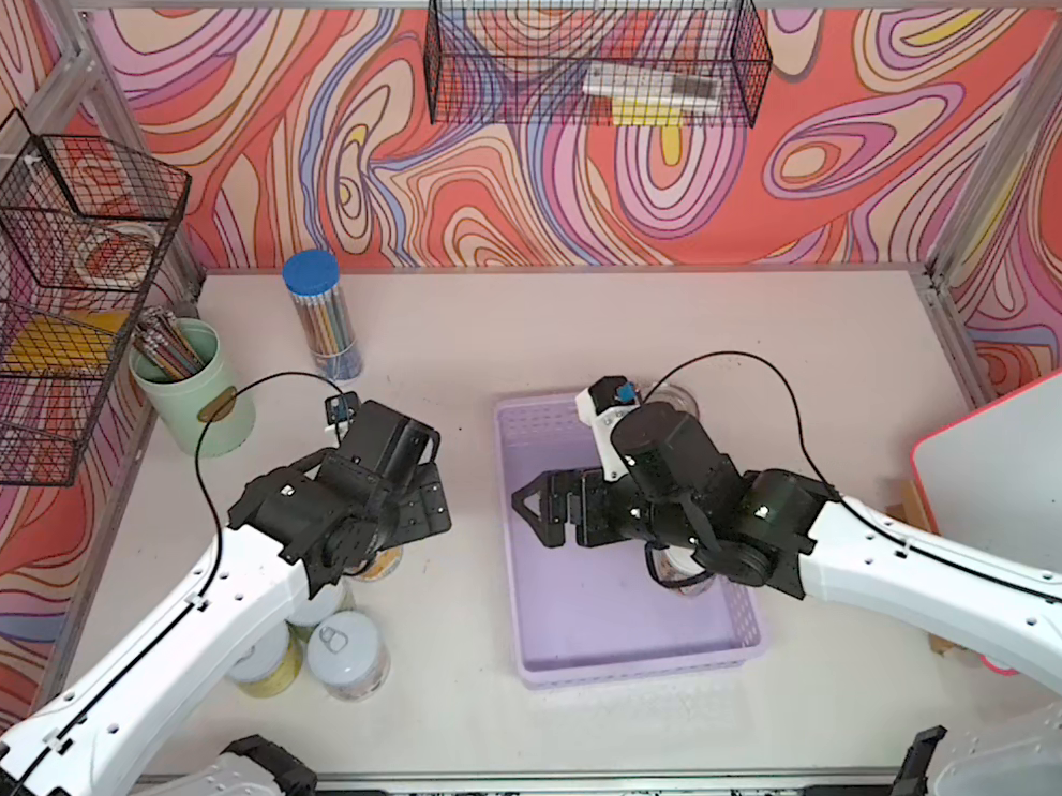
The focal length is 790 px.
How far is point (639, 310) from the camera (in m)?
1.250
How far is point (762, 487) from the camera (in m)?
0.587
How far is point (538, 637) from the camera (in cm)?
88.6
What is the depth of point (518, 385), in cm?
110.0
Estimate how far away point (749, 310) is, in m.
1.219
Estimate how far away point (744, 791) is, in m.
0.789
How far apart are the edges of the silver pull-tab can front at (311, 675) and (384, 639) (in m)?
0.082
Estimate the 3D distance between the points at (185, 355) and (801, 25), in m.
0.855
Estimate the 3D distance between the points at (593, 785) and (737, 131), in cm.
83.0
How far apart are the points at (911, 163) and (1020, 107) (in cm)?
14.5
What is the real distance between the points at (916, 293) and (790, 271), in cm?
19.0
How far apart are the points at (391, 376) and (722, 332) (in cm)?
48.8
